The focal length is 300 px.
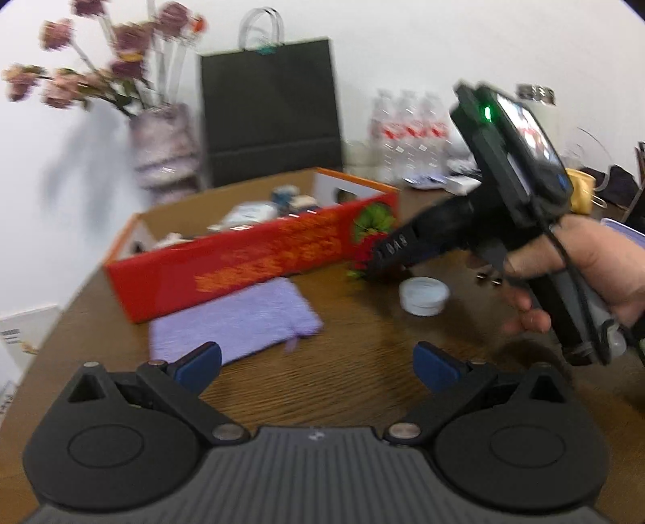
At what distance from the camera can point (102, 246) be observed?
620 mm

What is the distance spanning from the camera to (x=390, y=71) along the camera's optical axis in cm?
58.6

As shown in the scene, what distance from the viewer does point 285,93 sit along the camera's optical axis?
0.48 m

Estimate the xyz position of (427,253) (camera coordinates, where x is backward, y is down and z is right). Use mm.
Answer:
(-222, -12, 84)

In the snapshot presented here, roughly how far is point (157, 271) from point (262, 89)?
39.9cm

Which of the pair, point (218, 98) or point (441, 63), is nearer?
point (218, 98)

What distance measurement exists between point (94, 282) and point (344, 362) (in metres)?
0.41

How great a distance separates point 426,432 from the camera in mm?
59

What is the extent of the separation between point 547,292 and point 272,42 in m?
0.67

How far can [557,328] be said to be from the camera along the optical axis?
15.2 centimetres

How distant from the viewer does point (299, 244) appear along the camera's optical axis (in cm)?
31.2

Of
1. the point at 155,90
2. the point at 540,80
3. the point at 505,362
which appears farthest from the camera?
the point at 540,80

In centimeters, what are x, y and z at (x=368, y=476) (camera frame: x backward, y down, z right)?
(-4.5, 3.8, 0.9)

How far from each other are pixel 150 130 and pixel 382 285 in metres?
0.47

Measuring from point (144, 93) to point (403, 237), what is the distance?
0.51 m

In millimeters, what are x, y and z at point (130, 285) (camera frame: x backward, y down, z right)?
(-252, 16, -182)

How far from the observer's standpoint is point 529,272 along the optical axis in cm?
14.2

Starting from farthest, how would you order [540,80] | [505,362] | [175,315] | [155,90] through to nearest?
[540,80]
[155,90]
[175,315]
[505,362]

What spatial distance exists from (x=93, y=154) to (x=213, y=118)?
13.33 inches

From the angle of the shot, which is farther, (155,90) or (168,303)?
(155,90)

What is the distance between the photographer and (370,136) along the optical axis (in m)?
0.66

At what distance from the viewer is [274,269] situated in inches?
12.29

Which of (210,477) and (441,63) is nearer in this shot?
(210,477)
